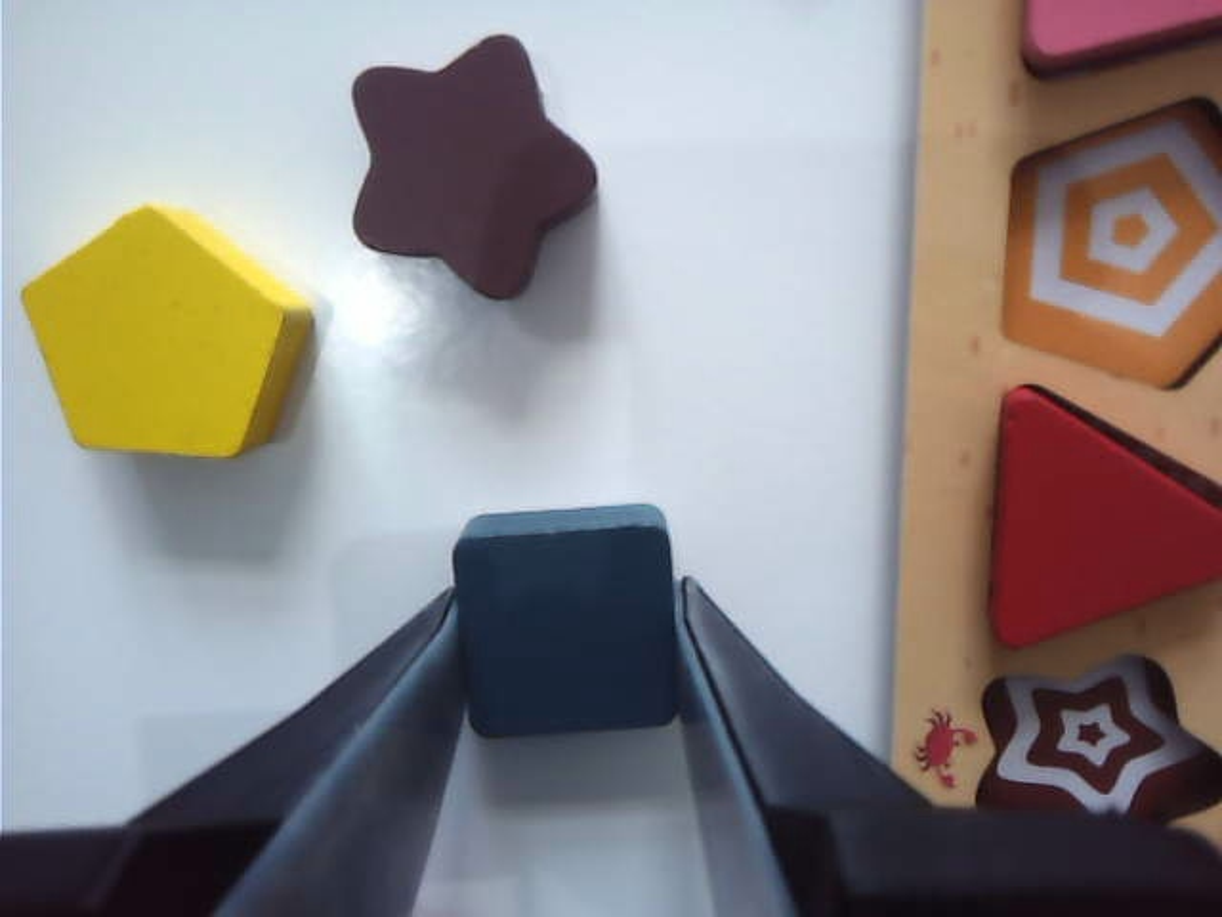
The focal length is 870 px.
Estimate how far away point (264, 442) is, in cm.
13.8
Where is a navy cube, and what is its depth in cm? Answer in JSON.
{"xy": [566, 591], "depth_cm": 11.7}
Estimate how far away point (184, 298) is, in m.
0.124
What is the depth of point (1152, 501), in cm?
12.2
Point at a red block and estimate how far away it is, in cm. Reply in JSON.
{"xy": [1104, 526], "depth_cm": 12.5}
